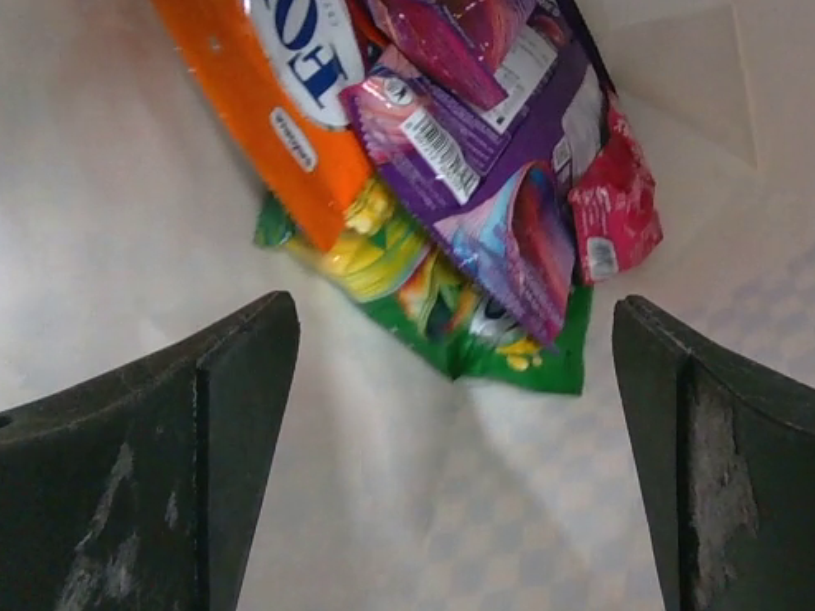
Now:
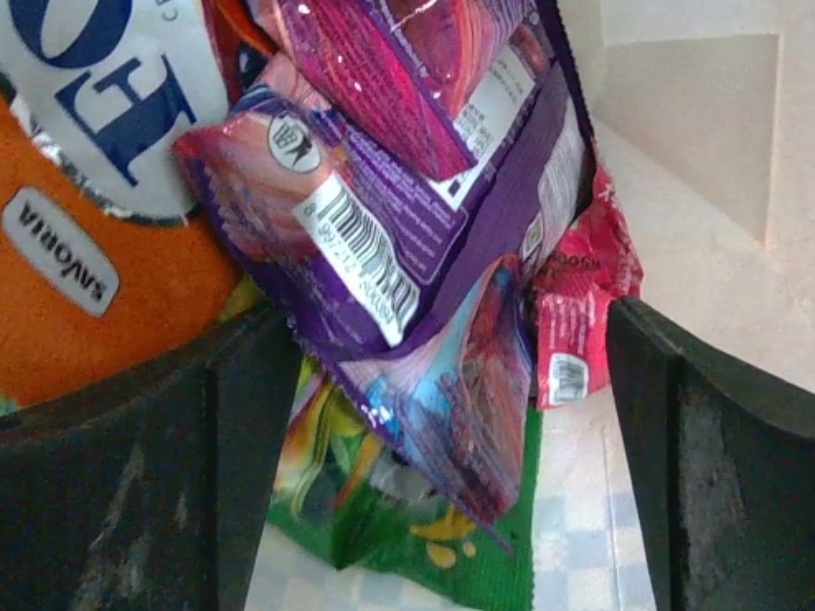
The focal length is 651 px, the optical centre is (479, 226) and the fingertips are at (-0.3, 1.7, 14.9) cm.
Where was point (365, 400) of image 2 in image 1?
[452, 248]
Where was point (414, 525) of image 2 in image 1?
[499, 347]
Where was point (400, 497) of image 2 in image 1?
[490, 336]
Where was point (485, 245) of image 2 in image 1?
[522, 152]
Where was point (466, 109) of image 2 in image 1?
[504, 71]
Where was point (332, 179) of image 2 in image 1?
[420, 109]
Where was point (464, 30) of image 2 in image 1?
[493, 19]
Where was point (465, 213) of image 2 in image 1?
[508, 135]
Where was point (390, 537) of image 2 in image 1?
[484, 355]
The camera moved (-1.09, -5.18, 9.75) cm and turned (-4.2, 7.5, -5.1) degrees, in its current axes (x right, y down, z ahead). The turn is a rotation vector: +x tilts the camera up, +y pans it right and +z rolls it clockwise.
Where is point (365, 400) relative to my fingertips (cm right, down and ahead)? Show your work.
Match in image 1: (452, 248)
Lens distortion: small
Without the rotation = (452, 248) rotated by (4.2, -7.5, 5.1) degrees = (366, 194)
Shift in y = 194 - 400 = -206 px
Pixels from centre = 194 - 226 = -32 px
Depth = (focal length × move down - pixels from centre × move ahead) / shift = (651 × (-5.18) - (-32) × 9.75) / (-206) = (-3372.18 - (-312)) / (-206) = -3060.18 / (-206) = 14.9 cm
Right of the camera = (x - centre x) × depth / focal length = (365 - 479) × 14.9 / 651 = -2.6 cm
Down from the camera = (y - centre y) × depth / focal length = (400 - 226) × 14.9 / 651 = 4.0 cm
From the fingertips = (right, down, depth) - fingertips = (-2.6, 4.0, 14.9) - (-0.3, 1.7, 14.9) = (-2.3, 2.3, 0.0) cm
Between the fingers? maybe
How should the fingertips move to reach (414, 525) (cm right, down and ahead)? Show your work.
Match in image 1: (499, 347)
Lens distortion: small
Without the rotation = (499, 347) rotated by (4.2, -7.5, 5.1) degrees = (405, 296)
Shift in y = 296 - 525 = -229 px
Pixels from centre = 296 - 226 = 70 px
Depth = (focal length × move down - pixels from centre × move ahead) / shift = (651 × (-5.18) - 70 × 9.75) / (-229) = (-3372.18 - 682.5) / (-229) = -4054.68 / (-229) = 17.7 cm
Right of the camera = (x - centre x) × depth / focal length = (414 - 479) × 17.7 / 651 = -1.8 cm
Down from the camera = (y - centre y) × depth / focal length = (525 - 226) × 17.7 / 651 = 8.1 cm
From the fingertips = (right, down, depth) - fingertips = (-1.8, 8.1, 17.7) - (-0.3, 1.7, 14.9) = (-1.5, 6.4, 2.8) cm
Between the fingers? no
